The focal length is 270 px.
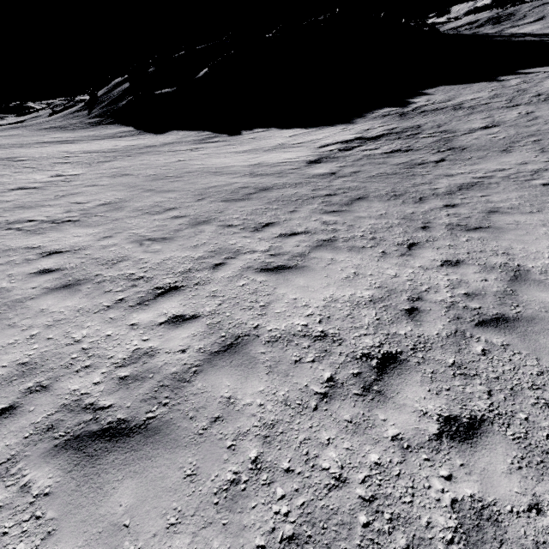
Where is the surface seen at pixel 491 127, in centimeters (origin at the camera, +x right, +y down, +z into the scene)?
(1470, -995, 1856)

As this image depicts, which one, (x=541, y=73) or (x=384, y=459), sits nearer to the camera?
(x=384, y=459)

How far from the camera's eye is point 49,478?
2.69 metres

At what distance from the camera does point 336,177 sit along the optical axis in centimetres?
1330

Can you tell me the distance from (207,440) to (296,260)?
4340mm

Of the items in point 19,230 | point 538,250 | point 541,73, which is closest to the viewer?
point 538,250

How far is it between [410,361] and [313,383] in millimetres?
1445

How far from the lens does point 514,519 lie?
2.41 meters

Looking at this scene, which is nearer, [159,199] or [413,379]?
[413,379]

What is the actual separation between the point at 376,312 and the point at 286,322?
61.7 inches

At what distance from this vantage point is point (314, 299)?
16.8 feet

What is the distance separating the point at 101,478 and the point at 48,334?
2825 millimetres

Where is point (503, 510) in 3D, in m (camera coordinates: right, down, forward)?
(2.06, 2.12, 2.46)

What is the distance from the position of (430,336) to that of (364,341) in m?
1.06

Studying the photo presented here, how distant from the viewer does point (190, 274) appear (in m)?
6.04

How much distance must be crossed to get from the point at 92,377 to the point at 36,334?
168 centimetres

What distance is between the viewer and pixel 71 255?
23.2 ft

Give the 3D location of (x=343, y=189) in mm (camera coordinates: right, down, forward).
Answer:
(2883, -3564, 11461)

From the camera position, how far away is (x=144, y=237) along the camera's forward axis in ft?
26.4

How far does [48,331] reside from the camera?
14.7ft

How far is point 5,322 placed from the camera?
15.5ft

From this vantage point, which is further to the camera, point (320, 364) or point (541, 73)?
point (541, 73)

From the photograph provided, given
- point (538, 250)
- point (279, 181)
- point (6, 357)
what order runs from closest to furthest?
point (6, 357), point (538, 250), point (279, 181)
